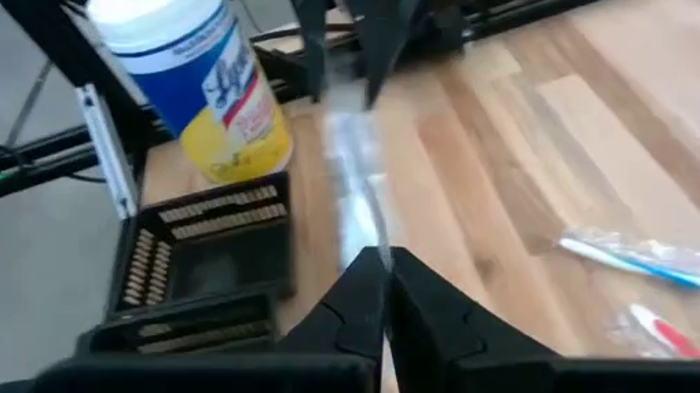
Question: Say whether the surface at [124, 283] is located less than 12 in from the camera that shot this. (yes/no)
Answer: no

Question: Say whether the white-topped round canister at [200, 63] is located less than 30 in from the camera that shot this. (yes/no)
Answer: yes

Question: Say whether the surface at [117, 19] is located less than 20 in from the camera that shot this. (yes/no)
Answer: yes

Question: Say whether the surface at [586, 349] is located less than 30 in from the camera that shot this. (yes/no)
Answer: yes

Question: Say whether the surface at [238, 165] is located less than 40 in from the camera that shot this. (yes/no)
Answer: yes

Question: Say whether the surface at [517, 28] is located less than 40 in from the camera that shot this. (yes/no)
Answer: yes

